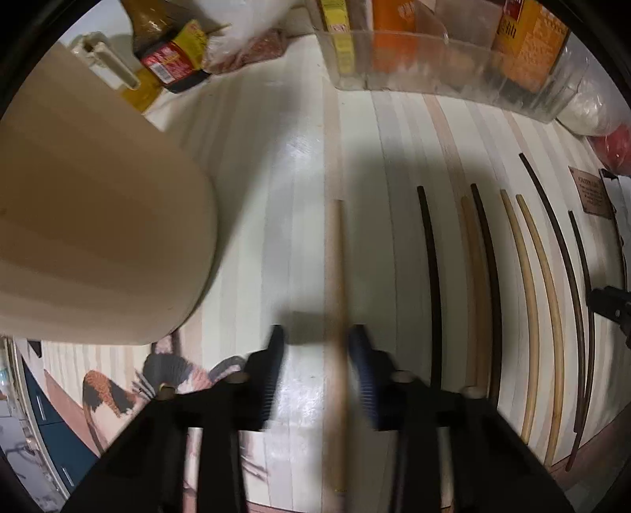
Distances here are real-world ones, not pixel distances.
| Distance (point (446, 248), point (422, 359)) | 6.5 centimeters |
| shallower of point (113, 311) and point (381, 272) | point (113, 311) |
| more distant: point (356, 218) or point (422, 359) | point (356, 218) |
| d(point (304, 259), point (410, 240)) | 6.3 centimeters |
| point (410, 240) distance from lens | 13.2 centimeters |
